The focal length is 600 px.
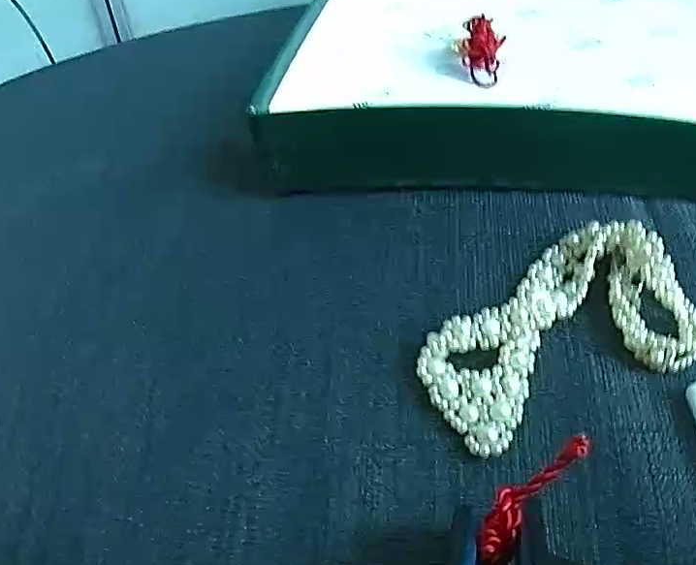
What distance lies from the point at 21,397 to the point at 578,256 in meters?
0.19

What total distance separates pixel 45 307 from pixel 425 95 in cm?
17.6

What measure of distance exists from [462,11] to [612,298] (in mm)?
225

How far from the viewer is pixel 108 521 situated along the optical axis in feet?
0.47

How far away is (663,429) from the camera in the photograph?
13.2 cm

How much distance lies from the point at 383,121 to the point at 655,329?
0.10 meters

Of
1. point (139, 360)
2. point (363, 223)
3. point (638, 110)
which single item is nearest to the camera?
point (139, 360)

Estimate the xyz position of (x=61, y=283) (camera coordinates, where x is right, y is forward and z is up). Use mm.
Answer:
(-112, 211, 4)

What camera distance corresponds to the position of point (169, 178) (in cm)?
24.0

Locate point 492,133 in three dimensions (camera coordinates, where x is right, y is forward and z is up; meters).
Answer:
(0.044, 0.183, 0.049)

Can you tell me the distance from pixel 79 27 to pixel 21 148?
0.16 metres

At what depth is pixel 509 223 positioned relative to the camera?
19.0 centimetres

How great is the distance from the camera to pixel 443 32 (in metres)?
0.29

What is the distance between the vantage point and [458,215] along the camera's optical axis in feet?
0.64

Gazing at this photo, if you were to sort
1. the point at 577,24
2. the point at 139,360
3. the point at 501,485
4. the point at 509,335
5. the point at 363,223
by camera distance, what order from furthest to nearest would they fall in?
the point at 577,24
the point at 363,223
the point at 139,360
the point at 509,335
the point at 501,485

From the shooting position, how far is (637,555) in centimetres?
11.2

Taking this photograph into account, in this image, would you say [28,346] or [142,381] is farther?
[28,346]

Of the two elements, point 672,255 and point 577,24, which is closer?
point 672,255

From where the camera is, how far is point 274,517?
0.447ft

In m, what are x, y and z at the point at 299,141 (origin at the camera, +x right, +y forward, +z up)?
(-0.018, 0.198, 0.048)

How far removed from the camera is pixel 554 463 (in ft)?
0.42

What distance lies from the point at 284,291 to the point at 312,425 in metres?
0.05

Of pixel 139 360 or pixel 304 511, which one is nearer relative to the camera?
pixel 304 511
